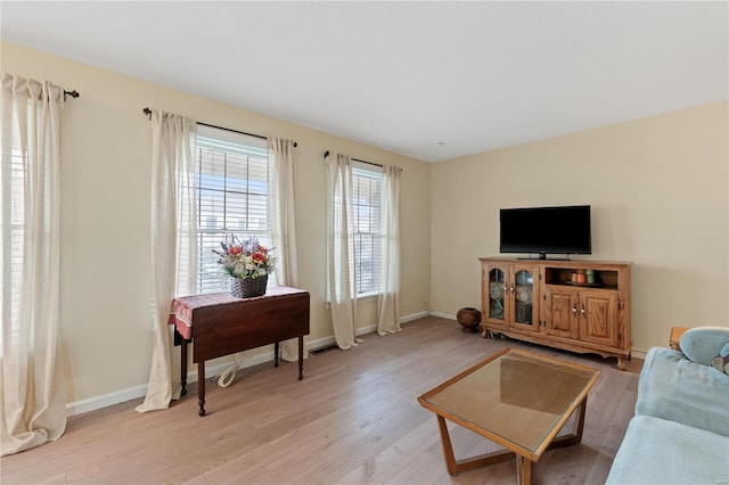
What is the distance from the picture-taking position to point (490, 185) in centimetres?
429

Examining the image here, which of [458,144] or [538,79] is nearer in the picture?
[538,79]

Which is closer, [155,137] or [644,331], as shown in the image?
[155,137]

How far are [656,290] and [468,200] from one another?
226 centimetres

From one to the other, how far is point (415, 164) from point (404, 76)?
242 centimetres

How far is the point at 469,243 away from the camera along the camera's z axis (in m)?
4.50

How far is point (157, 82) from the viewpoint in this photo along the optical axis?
8.04 ft

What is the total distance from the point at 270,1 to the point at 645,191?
3.71 m

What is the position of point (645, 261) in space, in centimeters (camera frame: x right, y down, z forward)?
(282, 19, 314)

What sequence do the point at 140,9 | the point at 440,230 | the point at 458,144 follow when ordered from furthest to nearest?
the point at 440,230 > the point at 458,144 > the point at 140,9

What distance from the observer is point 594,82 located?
7.88ft

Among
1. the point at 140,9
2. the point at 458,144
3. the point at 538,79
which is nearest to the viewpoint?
the point at 140,9

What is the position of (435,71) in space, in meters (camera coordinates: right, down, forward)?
(0.51, -1.23, 2.26)

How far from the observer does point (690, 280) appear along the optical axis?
2904 millimetres

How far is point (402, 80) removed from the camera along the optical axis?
2.39 metres

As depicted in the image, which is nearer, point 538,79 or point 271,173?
point 538,79

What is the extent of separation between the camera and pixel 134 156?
7.84 ft

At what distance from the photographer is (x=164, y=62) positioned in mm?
2172

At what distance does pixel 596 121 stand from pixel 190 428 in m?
4.42

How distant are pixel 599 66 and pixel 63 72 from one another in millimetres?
3687

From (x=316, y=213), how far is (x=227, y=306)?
1497mm

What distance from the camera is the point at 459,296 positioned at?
4.61 metres

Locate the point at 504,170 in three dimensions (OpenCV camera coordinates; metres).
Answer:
(1.85, -0.96, 4.15)
